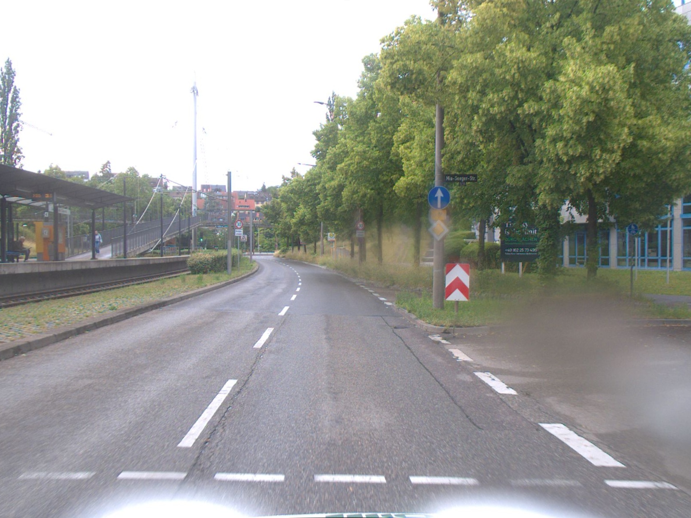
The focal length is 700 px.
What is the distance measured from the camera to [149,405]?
720 centimetres

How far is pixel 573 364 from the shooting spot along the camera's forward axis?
10.8m

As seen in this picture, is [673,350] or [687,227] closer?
[673,350]

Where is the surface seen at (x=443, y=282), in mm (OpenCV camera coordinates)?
(2093, 483, 14845)

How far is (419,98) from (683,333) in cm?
794

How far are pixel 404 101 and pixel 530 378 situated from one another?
31.1 feet

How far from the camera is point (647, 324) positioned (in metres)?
16.4

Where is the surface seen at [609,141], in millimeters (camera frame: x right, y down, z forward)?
(5198, -2210, 13733)

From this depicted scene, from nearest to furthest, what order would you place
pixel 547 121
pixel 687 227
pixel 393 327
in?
1. pixel 547 121
2. pixel 393 327
3. pixel 687 227

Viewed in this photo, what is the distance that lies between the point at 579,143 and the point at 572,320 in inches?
163

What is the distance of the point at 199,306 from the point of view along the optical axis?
67.0 ft

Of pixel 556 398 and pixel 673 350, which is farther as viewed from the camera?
pixel 673 350

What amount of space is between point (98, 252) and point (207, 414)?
143 feet

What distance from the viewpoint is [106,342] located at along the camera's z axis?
12.0m

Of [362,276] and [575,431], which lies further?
[362,276]

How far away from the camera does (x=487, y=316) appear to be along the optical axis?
1634cm

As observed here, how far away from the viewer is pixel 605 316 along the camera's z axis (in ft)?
55.0

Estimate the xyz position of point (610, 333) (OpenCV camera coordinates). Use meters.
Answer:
(5.71, 1.53, 15.06)

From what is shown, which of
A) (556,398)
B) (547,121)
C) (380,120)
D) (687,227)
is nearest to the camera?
(556,398)

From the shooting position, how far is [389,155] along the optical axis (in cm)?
3724

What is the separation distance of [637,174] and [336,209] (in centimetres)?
3026

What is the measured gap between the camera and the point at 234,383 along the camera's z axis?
848 centimetres

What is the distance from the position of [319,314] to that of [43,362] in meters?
10.2
